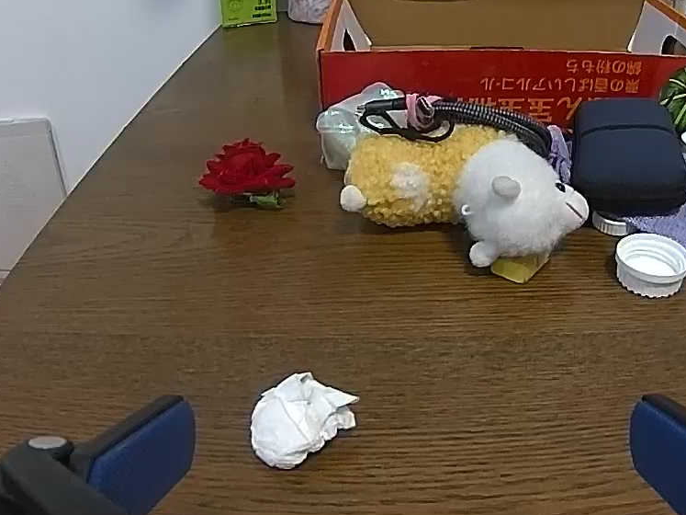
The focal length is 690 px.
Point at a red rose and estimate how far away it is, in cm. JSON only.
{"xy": [249, 173], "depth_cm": 42.9}
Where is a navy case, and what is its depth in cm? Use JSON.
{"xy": [632, 165], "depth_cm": 40.0}
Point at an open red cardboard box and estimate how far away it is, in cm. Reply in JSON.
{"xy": [524, 77], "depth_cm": 49.8}
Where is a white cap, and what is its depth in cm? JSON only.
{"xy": [651, 265], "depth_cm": 35.5}
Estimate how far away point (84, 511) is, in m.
0.074
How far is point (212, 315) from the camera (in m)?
0.348
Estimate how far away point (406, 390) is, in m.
0.303
